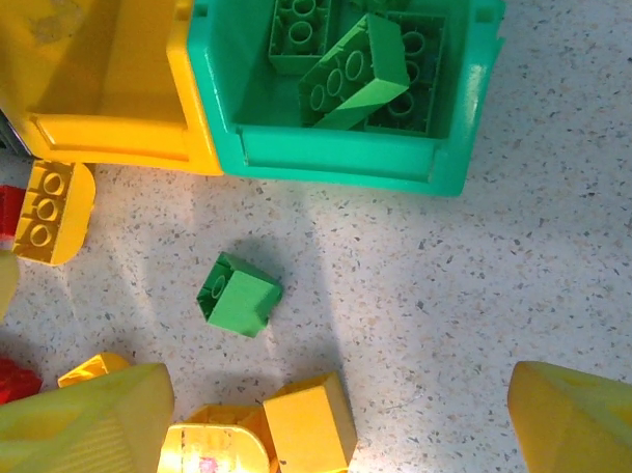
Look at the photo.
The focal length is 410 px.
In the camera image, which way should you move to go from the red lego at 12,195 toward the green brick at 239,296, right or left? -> right
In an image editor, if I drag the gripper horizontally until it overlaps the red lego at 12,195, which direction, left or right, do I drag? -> left
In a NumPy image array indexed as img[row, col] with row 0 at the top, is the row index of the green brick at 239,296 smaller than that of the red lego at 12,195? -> no
